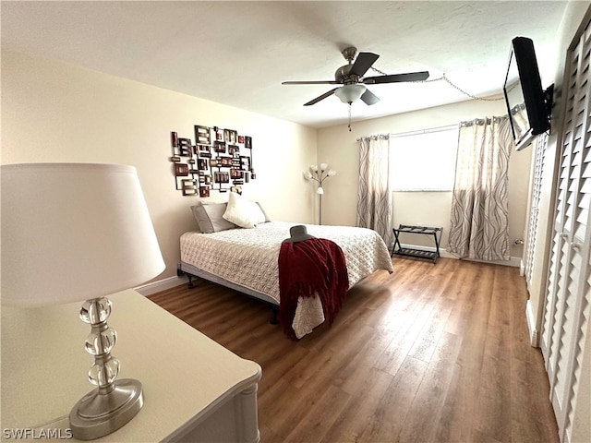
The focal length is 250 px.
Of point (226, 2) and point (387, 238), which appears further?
point (387, 238)

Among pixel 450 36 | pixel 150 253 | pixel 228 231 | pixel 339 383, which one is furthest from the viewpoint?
pixel 228 231

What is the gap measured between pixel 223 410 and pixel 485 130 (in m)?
4.39

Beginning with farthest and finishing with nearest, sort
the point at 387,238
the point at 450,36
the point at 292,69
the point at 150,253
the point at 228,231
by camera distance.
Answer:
1. the point at 387,238
2. the point at 228,231
3. the point at 292,69
4. the point at 450,36
5. the point at 150,253

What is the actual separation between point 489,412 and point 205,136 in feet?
12.2

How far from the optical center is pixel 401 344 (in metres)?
1.89

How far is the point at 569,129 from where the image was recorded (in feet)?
4.45

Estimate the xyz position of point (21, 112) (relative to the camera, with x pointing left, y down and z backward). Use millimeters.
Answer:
(2323, -928, -2109)

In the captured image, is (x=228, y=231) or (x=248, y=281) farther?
(x=228, y=231)

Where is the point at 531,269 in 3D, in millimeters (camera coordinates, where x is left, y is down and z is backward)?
(-2474, 499, -2607)

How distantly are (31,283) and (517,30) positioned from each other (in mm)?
3160

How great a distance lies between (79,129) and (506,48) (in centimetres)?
403

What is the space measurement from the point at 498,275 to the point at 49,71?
5289 millimetres

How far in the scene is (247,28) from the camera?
1.88 meters

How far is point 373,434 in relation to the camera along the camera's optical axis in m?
1.22

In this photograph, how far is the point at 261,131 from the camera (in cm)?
413

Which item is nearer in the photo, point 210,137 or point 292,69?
point 292,69

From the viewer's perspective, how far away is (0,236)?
1.37ft

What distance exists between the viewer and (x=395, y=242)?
4.20 m

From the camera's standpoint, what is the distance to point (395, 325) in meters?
2.14

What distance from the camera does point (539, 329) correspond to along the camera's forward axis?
1.76 m

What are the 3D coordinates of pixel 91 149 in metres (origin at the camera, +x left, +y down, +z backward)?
(2.04, -0.72, -2.49)

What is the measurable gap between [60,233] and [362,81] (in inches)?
91.1
